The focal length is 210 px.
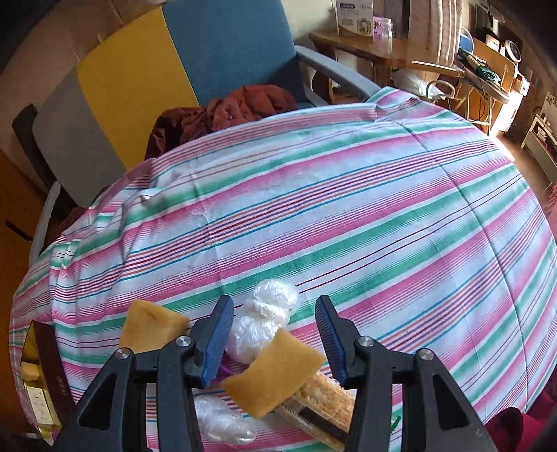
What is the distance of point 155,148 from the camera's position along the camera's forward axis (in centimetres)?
40.3

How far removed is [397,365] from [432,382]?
18 mm

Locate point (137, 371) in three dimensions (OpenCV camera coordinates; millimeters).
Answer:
(-52, 49, 58)

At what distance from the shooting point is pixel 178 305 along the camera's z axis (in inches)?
8.22

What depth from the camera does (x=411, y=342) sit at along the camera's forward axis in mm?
153

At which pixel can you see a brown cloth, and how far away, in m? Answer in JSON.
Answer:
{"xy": [226, 111], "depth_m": 0.358}

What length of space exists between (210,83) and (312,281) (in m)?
0.707

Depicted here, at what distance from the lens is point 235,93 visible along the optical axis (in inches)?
16.58

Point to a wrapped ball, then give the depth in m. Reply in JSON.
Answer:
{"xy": [268, 313], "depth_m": 0.157}

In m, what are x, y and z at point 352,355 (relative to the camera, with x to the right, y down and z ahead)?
(0.030, 0.043, 0.069)

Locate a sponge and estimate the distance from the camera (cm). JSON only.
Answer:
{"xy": [275, 376], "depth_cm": 11.1}

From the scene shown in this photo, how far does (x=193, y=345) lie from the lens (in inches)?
2.91

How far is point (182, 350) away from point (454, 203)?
0.312 m

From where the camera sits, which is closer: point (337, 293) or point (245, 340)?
point (245, 340)

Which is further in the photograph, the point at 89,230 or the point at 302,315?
the point at 89,230

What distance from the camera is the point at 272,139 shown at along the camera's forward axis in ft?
0.928

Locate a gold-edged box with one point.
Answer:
(38,382)

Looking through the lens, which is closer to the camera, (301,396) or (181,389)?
(181,389)

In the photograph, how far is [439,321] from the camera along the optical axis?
6.03 inches

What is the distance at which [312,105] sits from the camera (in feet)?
2.177

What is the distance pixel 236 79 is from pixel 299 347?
0.762 m
